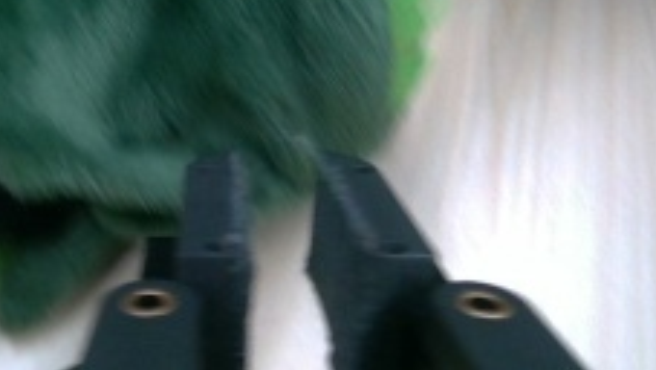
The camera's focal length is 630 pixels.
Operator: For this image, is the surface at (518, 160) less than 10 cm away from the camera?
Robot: No
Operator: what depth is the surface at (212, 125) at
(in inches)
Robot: 6.3 in
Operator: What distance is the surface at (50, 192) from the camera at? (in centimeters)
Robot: 14.2 cm
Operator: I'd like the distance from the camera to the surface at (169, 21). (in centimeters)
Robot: 15.0 cm
